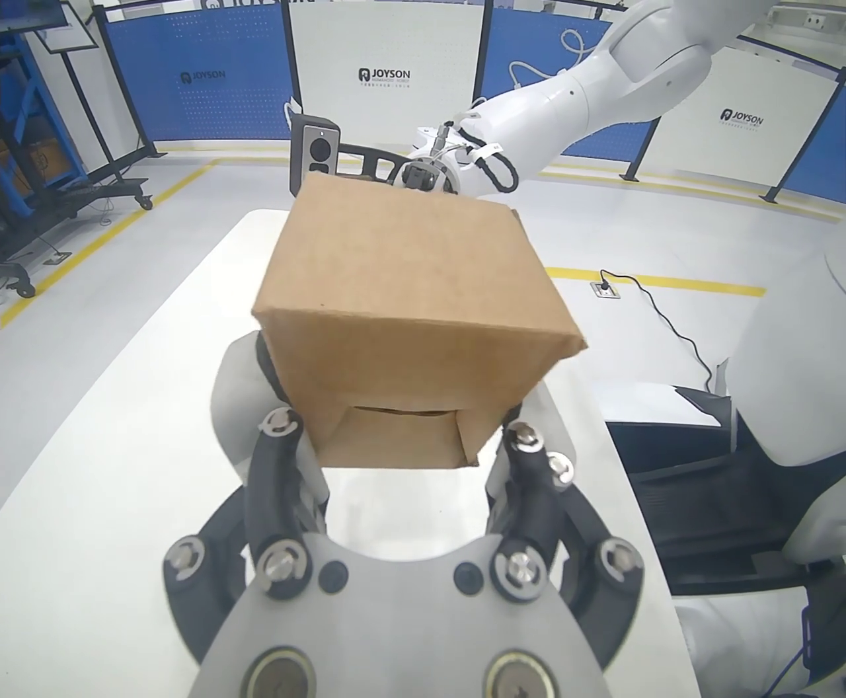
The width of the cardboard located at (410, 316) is 84 mm.
